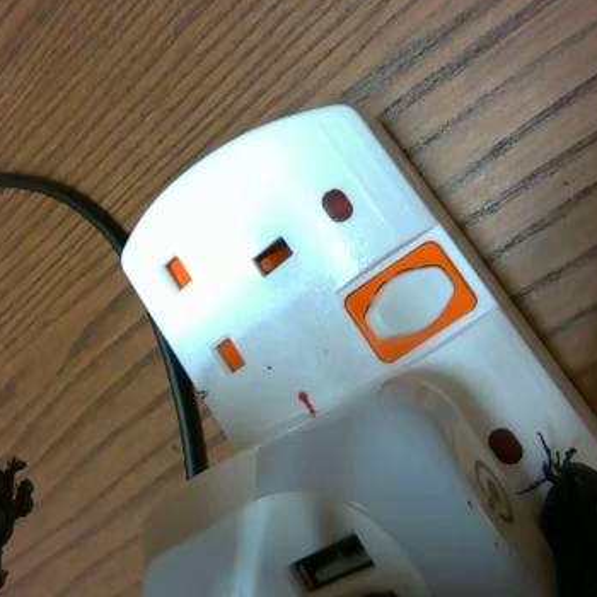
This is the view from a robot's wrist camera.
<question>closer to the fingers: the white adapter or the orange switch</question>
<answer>That would be the white adapter.</answer>
